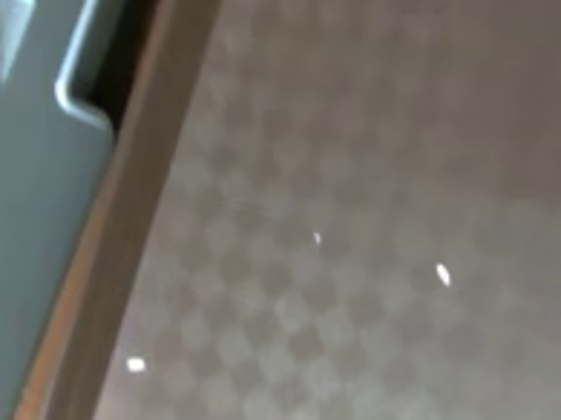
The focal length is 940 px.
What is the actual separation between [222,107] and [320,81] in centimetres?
4.0

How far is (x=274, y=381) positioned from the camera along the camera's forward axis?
0.33 metres

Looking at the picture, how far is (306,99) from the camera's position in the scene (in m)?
0.33

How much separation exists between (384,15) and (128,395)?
0.541ft

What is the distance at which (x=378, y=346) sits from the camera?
310 millimetres

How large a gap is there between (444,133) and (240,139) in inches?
3.08

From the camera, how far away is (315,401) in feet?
1.05

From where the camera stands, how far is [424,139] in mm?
309

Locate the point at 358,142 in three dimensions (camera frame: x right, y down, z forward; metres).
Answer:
(0.028, -0.023, 0.322)

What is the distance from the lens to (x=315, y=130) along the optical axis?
33.0 centimetres

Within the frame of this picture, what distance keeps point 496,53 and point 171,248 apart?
13.8 cm

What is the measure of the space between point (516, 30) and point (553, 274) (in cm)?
8.1

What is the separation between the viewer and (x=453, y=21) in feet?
1.01

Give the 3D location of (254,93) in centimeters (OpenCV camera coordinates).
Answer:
(-0.8, -4.2, 34.4)

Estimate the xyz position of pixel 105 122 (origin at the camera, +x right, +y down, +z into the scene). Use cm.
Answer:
(-6.3, -3.3, 36.4)

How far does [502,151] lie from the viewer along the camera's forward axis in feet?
0.97

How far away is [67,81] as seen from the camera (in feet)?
1.14
